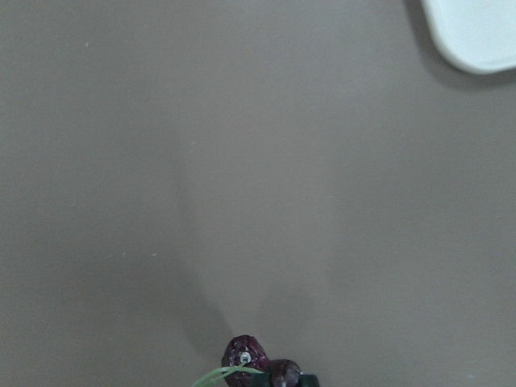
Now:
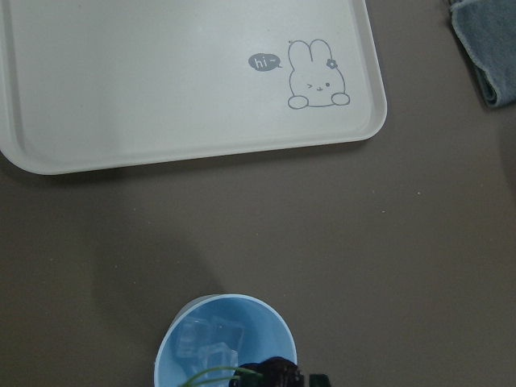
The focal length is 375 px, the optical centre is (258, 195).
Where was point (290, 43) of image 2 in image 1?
out of view
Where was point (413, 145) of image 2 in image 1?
out of view
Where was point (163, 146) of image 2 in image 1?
out of view
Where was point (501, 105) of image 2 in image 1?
out of view
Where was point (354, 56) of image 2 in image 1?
out of view
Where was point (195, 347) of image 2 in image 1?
out of view
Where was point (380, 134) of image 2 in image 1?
out of view
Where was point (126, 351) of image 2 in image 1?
out of view
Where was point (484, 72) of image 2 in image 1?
out of view
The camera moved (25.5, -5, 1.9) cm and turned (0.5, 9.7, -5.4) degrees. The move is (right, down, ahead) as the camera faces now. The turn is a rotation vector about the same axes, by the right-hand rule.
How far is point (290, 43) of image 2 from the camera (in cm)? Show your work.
Match in image 1: out of view, so can't triangulate
Depth by eye ≈ 33.0 cm
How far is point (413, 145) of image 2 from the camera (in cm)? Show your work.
Match in image 1: out of view, so can't triangulate
Depth by eye ≈ 35.1 cm
